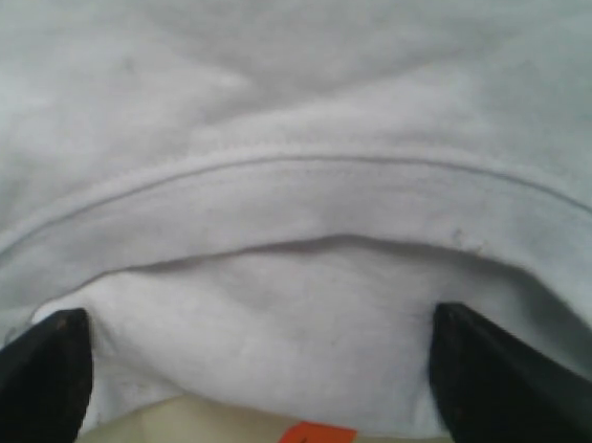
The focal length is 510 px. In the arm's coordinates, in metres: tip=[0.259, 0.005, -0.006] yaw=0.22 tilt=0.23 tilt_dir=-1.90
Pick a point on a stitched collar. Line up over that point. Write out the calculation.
Stitched collar: pixel (267, 203)
Where the gripper would land: (263, 333)
Offset right in the picture ≈ 0.001 m
Offset up in the picture ≈ 0.035 m
Picture right, in the arm's axes = (cos(yaw), sin(yaw)) = (cos(0.22), sin(0.22)) = (0.976, 0.218)
Picture up, in the arm's axes = (-sin(yaw), cos(yaw)) = (-0.218, 0.976)
Move = offset right · picture right + offset up · picture up = 0.001 · (0.976, 0.218) + 0.035 · (-0.218, 0.976) = (-0.007, 0.034) m
Goal = tip + move = (0.259, 0.005) + (-0.007, 0.034) = (0.252, 0.039) m
Distance to move = √((-0.007)² + 0.034²) = 0.035 m
Lined up to begin with (within 0.02 m)? 0.035 ≥ 0.02, so no
